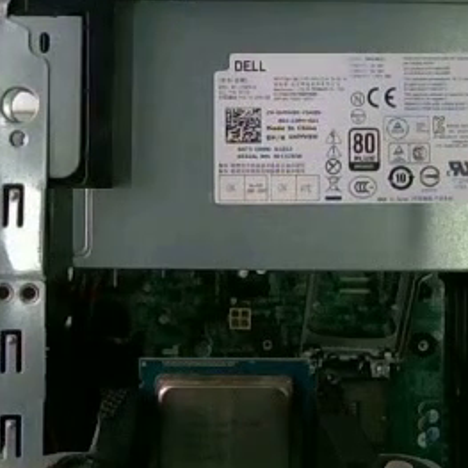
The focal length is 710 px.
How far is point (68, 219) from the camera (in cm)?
19.7
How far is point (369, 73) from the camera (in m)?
0.20
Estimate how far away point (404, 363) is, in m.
0.34
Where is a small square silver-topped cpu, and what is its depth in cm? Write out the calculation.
Location: (226, 424)
Endpoints: (159, 449), (290, 449)
Size in pixels = 290 - 159 = 131 px
Physical size: about 2.8 cm
Depth = focal length * physical size / size in pixels = 710 * 2.8 / 131 = 15.2 cm
